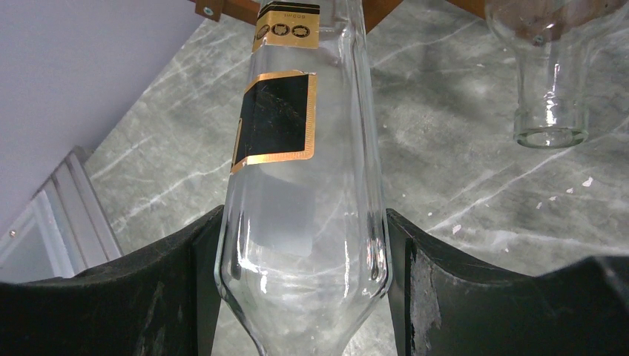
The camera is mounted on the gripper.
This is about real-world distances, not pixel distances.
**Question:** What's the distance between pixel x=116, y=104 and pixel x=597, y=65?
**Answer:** 49.6 centimeters or so.

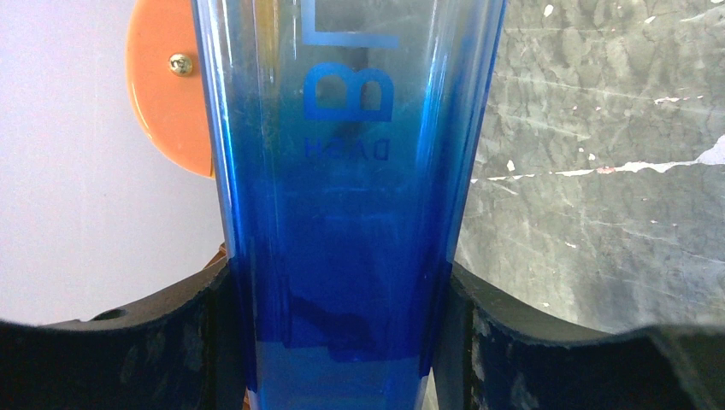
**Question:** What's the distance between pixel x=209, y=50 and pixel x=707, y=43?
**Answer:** 24.3 centimeters or so.

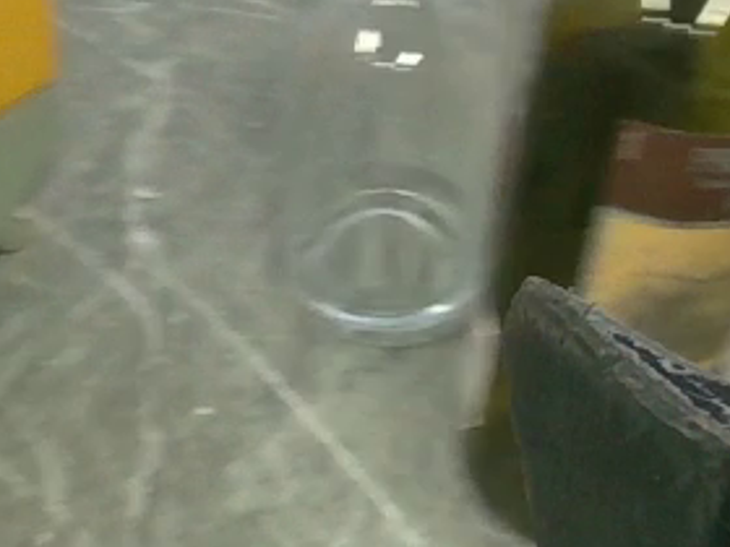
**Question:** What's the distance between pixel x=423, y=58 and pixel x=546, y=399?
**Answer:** 30.3 centimeters or so.

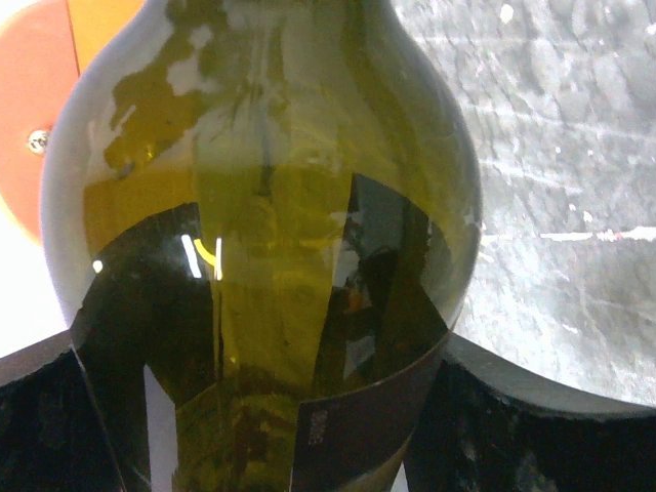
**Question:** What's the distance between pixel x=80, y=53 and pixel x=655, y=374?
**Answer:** 42.1 centimeters or so.

